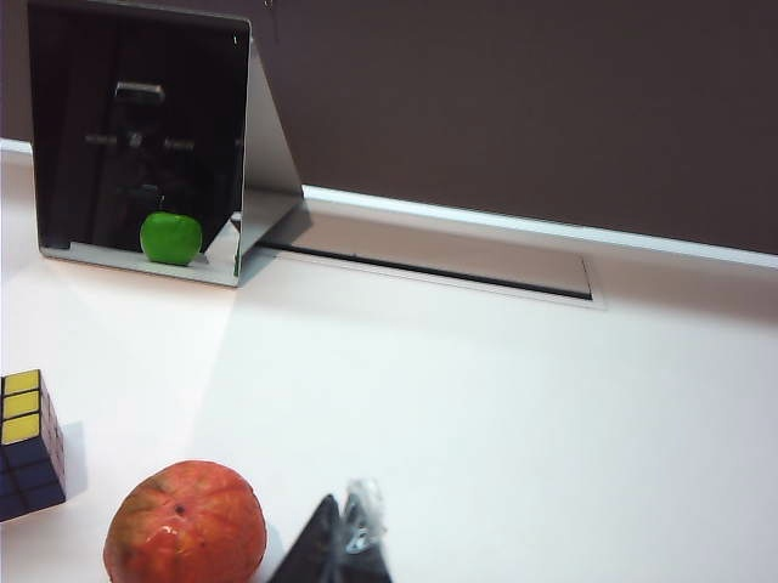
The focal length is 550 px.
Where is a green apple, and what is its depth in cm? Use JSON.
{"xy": [172, 237], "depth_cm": 50.8}
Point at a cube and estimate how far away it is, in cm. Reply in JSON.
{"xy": [30, 436], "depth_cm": 29.1}
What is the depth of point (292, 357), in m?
0.45
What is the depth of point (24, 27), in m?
0.62
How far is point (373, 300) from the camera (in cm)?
53.0
